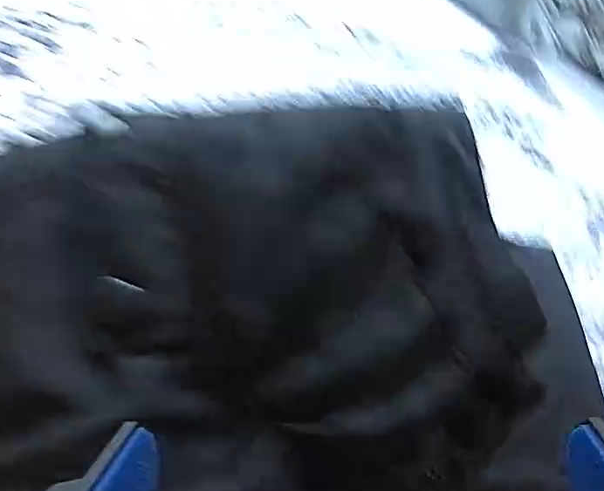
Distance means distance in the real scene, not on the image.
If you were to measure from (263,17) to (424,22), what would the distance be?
1.131 feet

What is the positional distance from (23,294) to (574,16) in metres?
1.21

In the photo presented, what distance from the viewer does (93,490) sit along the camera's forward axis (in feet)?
0.29

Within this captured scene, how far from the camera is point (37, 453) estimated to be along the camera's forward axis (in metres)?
0.16

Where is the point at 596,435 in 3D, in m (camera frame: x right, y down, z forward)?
(0.061, 0.040, 0.095)

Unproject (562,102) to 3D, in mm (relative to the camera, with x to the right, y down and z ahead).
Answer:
(422, -242, 790)

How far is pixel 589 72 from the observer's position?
3.448 feet

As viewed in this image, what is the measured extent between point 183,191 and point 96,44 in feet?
1.05

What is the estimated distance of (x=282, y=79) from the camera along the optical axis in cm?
51.6

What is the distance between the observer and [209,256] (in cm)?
20.8

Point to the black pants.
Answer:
(223,344)

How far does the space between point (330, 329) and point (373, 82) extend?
44.0 centimetres

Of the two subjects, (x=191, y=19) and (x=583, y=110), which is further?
(x=583, y=110)

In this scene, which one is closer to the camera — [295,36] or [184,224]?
[184,224]

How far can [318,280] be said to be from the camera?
0.696ft

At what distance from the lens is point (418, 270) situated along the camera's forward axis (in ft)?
0.76

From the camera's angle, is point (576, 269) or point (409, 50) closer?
point (576, 269)

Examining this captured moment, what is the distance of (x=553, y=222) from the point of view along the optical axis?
49.2 cm
